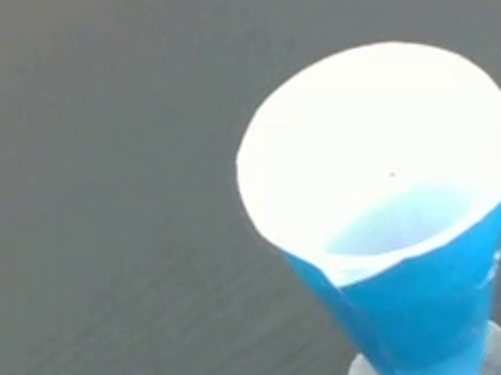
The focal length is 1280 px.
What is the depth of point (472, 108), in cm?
27.0
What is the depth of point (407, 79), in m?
0.276
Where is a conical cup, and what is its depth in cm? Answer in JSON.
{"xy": [401, 264], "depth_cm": 25.3}
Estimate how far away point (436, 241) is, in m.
0.251
